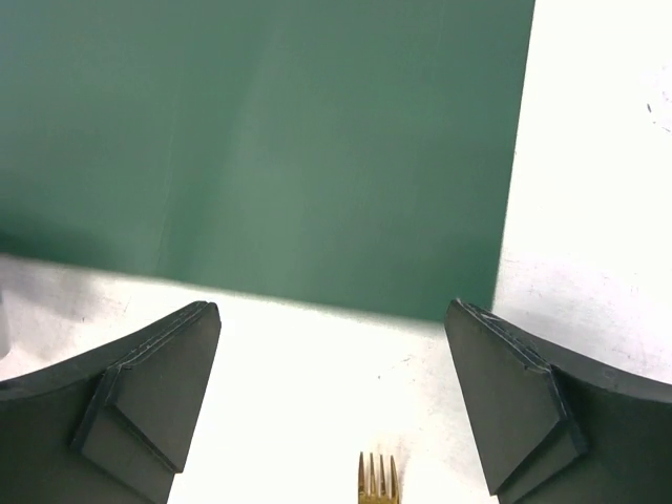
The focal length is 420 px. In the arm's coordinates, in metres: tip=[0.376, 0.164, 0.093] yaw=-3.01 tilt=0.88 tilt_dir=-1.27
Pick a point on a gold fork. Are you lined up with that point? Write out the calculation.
Gold fork: at (374, 488)
Where the gripper would land if lowered straight down: (359, 282)
Offset right in the image ≈ 0.010 m
Offset up in the image ≈ -0.114 m
Image right, in the arm's axes = (cos(yaw), sin(yaw)) = (cos(-3.01), sin(-3.01)) = (-0.991, -0.131)
Image up, in the arm's axes = (-sin(yaw), cos(yaw)) = (0.131, -0.991)
Move = offset right × image right + offset up × image up = 0.010 × (-0.991, -0.131) + (-0.114) × (0.131, -0.991) = (-0.025, 0.112) m
Goal = tip + move = (0.376, 0.164) + (-0.025, 0.112) = (0.351, 0.276) m
Length of the move = √((-0.025)² + 0.112²) = 0.115 m
Lined up (within 0.02 m)? 0.115 ≥ 0.02, so no
